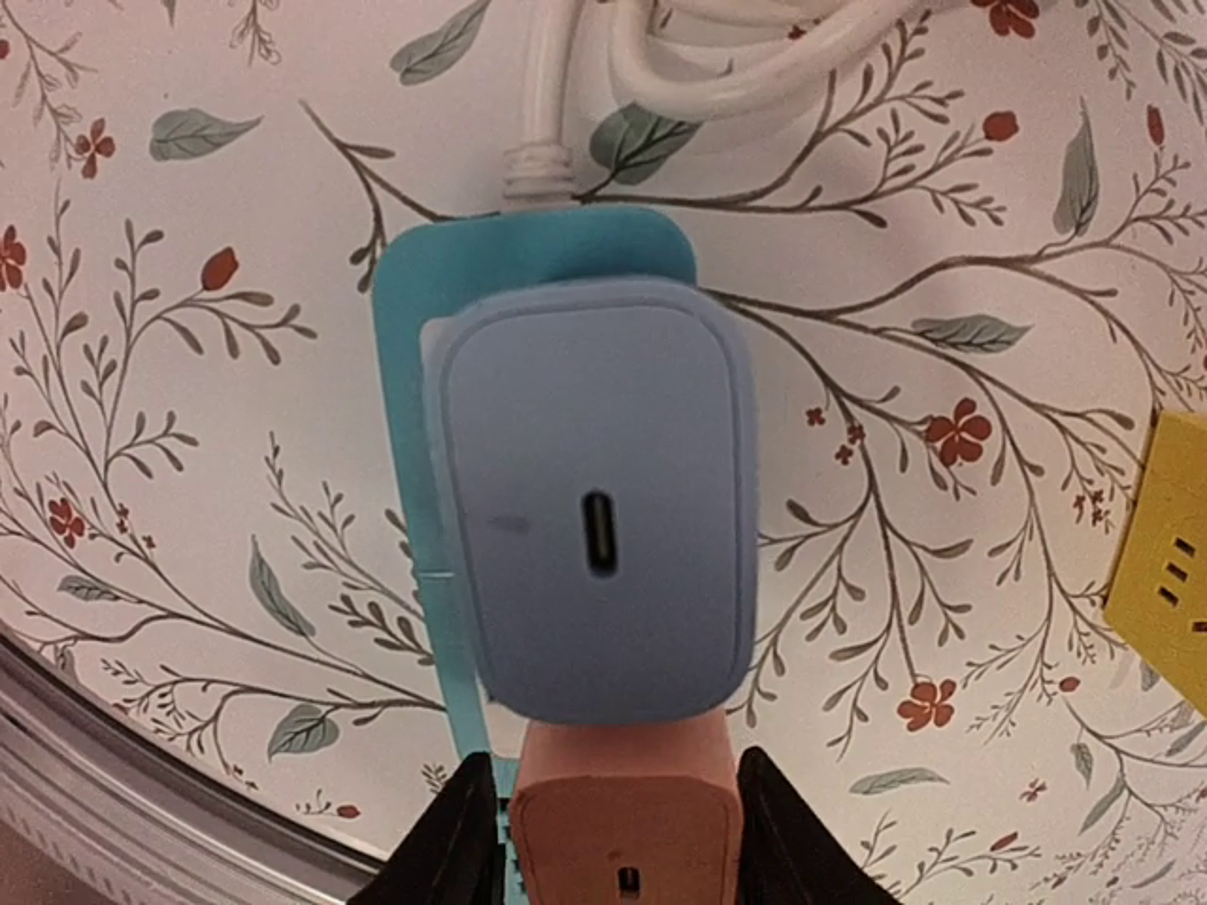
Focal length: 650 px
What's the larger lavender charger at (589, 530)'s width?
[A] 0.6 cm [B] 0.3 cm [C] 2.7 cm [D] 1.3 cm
[C] 2.7 cm
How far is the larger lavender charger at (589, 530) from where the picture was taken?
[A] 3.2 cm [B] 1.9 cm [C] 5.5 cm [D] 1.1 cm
[C] 5.5 cm
